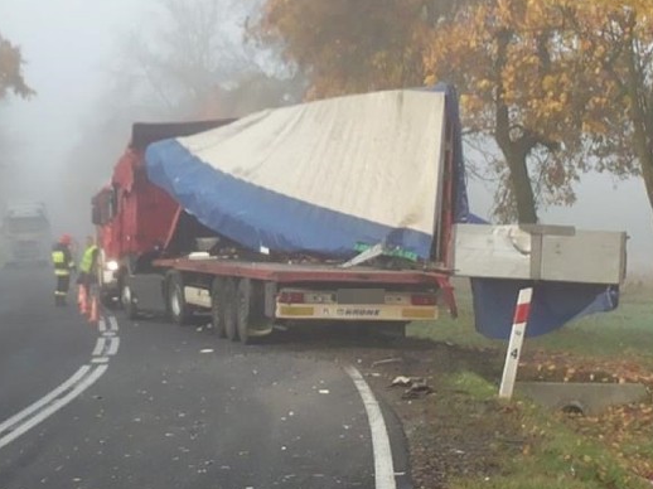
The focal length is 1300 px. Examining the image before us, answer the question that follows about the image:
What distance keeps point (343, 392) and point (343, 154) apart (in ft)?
18.8

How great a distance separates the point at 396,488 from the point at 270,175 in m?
11.9

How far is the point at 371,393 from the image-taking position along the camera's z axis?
43.6ft

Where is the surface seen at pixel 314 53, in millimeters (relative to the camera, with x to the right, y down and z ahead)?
(-239, -3799, 25883)

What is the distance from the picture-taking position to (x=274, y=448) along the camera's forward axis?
33.6ft

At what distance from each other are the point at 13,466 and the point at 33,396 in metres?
4.49

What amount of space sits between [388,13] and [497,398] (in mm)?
12889

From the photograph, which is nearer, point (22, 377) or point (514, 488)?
point (514, 488)

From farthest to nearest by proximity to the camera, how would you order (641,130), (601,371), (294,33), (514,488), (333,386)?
(294,33) → (641,130) → (601,371) → (333,386) → (514,488)

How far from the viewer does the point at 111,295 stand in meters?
30.7

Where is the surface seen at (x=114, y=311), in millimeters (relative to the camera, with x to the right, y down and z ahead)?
(-4986, 1583, 30459)

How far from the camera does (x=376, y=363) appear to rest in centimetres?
1619

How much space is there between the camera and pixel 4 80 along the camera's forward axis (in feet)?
133

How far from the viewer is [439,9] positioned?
25.3 meters

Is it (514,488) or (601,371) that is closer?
(514,488)

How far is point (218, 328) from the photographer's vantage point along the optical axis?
20914 mm

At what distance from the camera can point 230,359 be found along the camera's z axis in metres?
17.3

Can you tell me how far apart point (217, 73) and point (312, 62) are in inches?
1573

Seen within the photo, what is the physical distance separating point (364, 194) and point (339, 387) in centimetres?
449

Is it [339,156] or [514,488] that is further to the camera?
[339,156]

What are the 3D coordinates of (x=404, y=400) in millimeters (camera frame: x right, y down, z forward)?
(770, 1547, 12913)

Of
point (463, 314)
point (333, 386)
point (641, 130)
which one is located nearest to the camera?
point (333, 386)

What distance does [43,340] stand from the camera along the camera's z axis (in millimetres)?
22459
